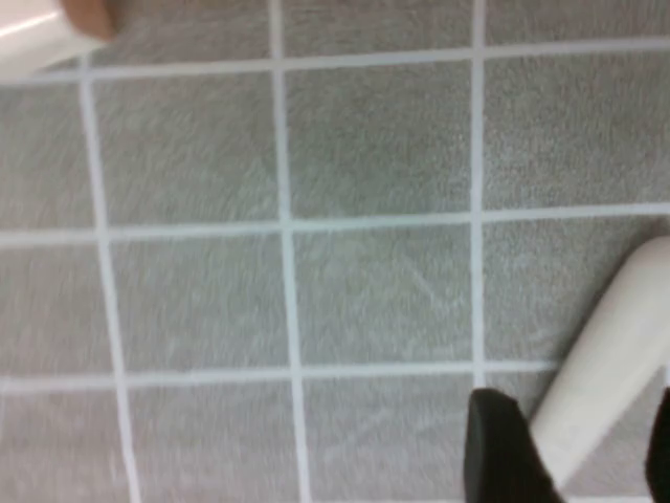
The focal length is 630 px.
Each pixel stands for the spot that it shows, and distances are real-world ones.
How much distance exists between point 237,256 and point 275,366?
31 mm

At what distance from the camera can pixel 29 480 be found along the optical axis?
18.1 centimetres

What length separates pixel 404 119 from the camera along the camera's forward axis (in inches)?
6.25

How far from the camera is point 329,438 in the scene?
0.565ft

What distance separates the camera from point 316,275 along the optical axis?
6.54 inches

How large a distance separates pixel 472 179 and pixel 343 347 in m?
0.055

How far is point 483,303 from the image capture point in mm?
164

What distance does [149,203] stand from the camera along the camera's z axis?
6.56 inches

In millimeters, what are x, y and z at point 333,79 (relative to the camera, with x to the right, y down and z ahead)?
(0, -47, 159)

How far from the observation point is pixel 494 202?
0.160m

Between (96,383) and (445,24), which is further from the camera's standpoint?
(96,383)

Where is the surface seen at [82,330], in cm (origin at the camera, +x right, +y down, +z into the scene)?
(-6.8, 1.8, 17.3)

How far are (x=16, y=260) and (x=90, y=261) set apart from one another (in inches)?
0.80

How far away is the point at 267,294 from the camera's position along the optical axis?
6.61 inches

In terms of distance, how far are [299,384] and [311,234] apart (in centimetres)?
4.1

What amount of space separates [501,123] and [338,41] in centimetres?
4.5

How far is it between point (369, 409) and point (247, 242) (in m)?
0.055

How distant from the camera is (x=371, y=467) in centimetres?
17.3

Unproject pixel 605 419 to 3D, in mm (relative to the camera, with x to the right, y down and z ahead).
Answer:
(70, 40, 166)
